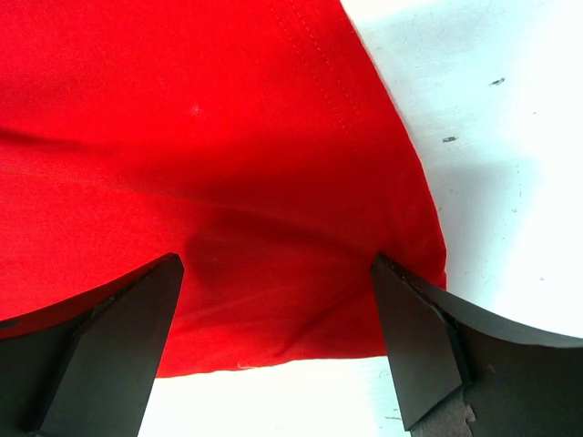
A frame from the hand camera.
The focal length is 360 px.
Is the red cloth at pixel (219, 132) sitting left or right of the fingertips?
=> Left.
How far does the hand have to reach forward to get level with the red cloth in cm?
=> The red cloth is 2.6 cm ahead.
